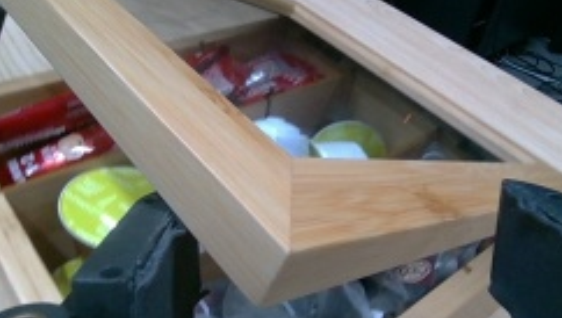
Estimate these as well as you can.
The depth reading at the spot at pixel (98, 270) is 6.7 centimetres.
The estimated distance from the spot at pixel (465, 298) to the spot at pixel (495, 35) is 172.9 centimetres.
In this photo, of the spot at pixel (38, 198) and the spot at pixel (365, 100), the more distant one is the spot at pixel (365, 100).
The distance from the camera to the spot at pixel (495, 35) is 171.7 centimetres.
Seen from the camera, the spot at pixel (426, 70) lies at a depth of 48.5 centimetres.
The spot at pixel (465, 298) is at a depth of 19.5 centimetres.
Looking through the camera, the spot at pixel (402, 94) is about 30.0 centimetres away.
